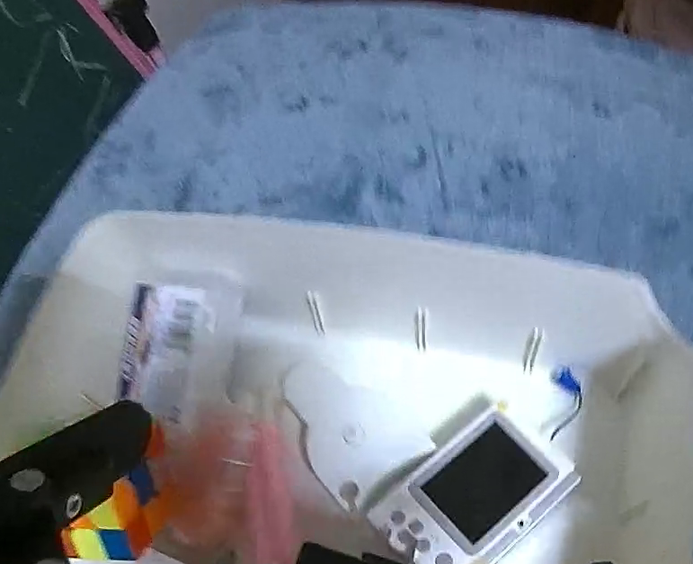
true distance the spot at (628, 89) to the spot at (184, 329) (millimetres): 409
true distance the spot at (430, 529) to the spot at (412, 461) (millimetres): 35
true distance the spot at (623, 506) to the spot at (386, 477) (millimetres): 116
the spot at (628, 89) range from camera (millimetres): 429
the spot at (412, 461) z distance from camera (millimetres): 245
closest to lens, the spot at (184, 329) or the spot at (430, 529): spot at (430, 529)
